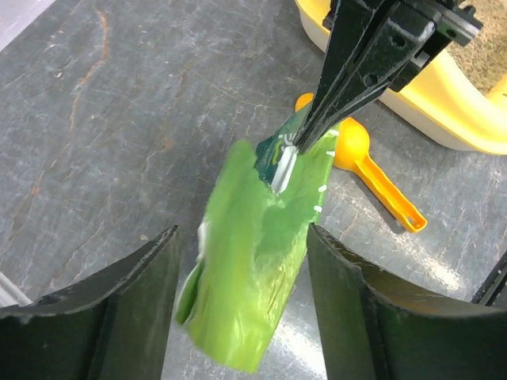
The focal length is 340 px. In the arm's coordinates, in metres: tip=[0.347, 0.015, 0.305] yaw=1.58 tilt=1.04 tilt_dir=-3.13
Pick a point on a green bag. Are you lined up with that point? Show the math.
Green bag: at (234, 293)
Going straight down, the gripper lands at: (247, 238)
Gap right in the picture ≈ -0.008 m
Gap up in the picture ≈ -0.035 m
Picture right, in the arm's axes = (cos(yaw), sin(yaw)) = (cos(1.58), sin(1.58)) = (-0.009, 1.000)
Picture up, in the arm's axes = (-sin(yaw), cos(yaw)) = (-1.000, -0.009)
Move = gap right × picture right + gap up × picture up = -0.008 × (-0.009, 1.000) + (-0.035) × (-1.000, -0.009) = (0.035, -0.008) m
Goal = tip + move = (0.347, 0.015) + (0.035, -0.008) = (0.382, 0.007) m
Length of the move = √(0.035² + (-0.008)²) = 0.036 m
Lined up (within 0.02 m)? 0.036 ≥ 0.02, so no
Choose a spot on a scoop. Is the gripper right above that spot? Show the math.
Scoop: at (353, 160)
Going straight down, the gripper lands at: (247, 238)
Gap right in the picture ≈ 0.133 m
Gap up in the picture ≈ 0.103 m
Picture right, in the arm's axes = (cos(yaw), sin(yaw)) = (cos(1.58), sin(1.58)) = (-0.009, 1.000)
Picture up, in the arm's axes = (-sin(yaw), cos(yaw)) = (-1.000, -0.009)
Move = gap right × picture right + gap up × picture up = 0.133 × (-0.009, 1.000) + 0.103 × (-1.000, -0.009) = (-0.104, 0.132) m
Goal = tip + move = (0.347, 0.015) + (-0.104, 0.132) = (0.243, 0.147) m
Length of the move = √((-0.104)² + 0.132²) = 0.168 m
Lined up (within 0.02 m)? 0.168 ≥ 0.02, so no
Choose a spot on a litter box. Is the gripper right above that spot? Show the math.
Litter box: at (493, 123)
Going straight down, the gripper lands at: (247, 238)
Gap right in the picture ≈ 0.268 m
Gap up in the picture ≈ 0.127 m
Picture right, in the arm's axes = (cos(yaw), sin(yaw)) = (cos(1.58), sin(1.58)) = (-0.009, 1.000)
Picture up, in the arm's axes = (-sin(yaw), cos(yaw)) = (-1.000, -0.009)
Move = gap right × picture right + gap up × picture up = 0.268 × (-0.009, 1.000) + 0.127 × (-1.000, -0.009) = (-0.129, 0.267) m
Goal = tip + move = (0.347, 0.015) + (-0.129, 0.267) = (0.218, 0.282) m
Length of the move = √((-0.129)² + 0.267²) = 0.297 m
Lined up (within 0.02 m)? 0.297 ≥ 0.02, so no
